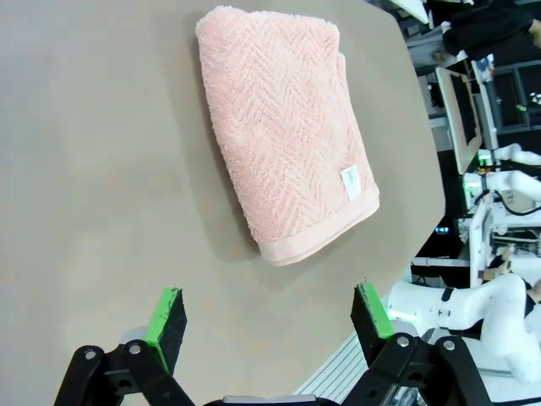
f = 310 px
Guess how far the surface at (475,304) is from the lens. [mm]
Looks like 630 millimetres.
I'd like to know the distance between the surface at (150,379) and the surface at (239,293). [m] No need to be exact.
Approximately 0.23 metres.
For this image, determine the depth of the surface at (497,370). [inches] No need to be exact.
The surface at (497,370) sits about 29 inches away.
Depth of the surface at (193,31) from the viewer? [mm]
Around 283 millimetres.
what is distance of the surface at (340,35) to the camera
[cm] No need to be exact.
48 centimetres or so.
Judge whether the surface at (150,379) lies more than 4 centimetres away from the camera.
yes
